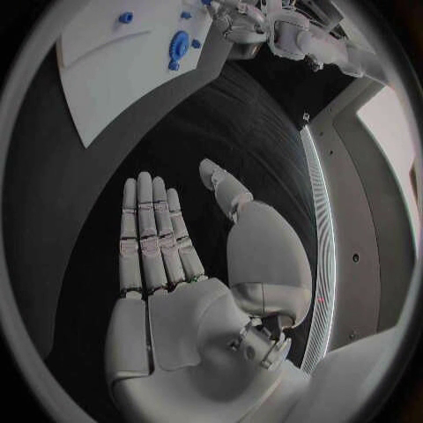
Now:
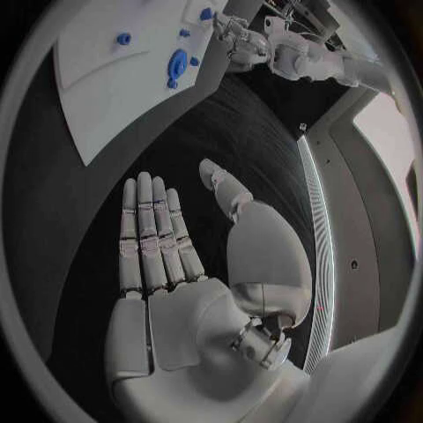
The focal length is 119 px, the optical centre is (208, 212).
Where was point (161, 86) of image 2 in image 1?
[162, 68]
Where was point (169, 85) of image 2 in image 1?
[170, 67]
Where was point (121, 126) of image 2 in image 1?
[121, 107]
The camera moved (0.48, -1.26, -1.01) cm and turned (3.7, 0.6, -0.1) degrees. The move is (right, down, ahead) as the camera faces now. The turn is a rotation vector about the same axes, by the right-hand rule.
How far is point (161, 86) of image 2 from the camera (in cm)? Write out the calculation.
Same point in image 1: (162, 68)
Lens distortion: too large to triangulate
Depth ≈ 19.9 cm
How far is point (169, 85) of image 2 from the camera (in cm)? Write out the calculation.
Same point in image 1: (170, 67)
Lens distortion: too large to triangulate
Depth ≈ 21.2 cm
